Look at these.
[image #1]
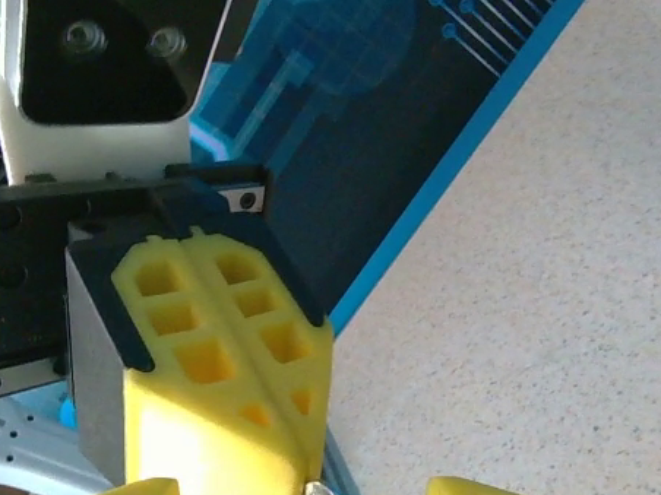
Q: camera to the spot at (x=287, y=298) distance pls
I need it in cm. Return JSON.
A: {"result_cm": 13.3}
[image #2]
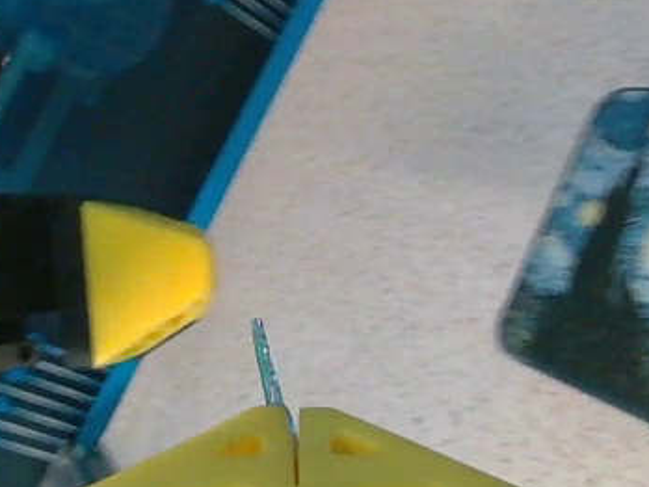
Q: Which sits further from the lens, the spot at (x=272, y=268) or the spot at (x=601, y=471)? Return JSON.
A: {"result": "spot at (x=272, y=268)"}
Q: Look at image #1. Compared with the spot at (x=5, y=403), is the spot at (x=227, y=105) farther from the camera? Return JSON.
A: {"result": true}
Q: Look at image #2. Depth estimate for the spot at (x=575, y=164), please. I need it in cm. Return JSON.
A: {"result_cm": 32.5}
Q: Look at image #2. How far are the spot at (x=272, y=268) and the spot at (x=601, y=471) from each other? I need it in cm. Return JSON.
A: {"result_cm": 34.3}
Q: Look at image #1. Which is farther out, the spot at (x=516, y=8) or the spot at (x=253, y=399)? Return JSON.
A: {"result": "spot at (x=516, y=8)"}
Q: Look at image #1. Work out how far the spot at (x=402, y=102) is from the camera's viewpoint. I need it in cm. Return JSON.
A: {"result_cm": 77.6}
